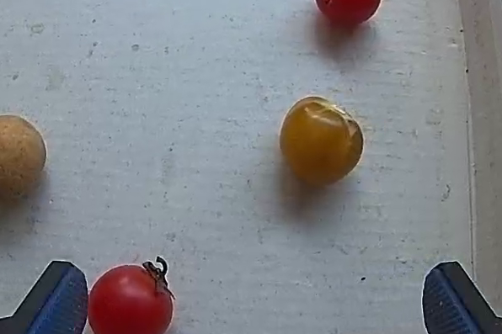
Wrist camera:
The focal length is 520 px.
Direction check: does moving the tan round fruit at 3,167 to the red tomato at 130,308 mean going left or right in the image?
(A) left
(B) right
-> (B)
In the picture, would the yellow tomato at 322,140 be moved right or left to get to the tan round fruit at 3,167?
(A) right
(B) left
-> (B)
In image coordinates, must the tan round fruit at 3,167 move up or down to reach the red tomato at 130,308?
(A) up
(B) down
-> (B)
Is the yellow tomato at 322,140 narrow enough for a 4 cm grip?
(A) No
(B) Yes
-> (B)
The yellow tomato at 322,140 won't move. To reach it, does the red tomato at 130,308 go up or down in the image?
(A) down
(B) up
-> (B)
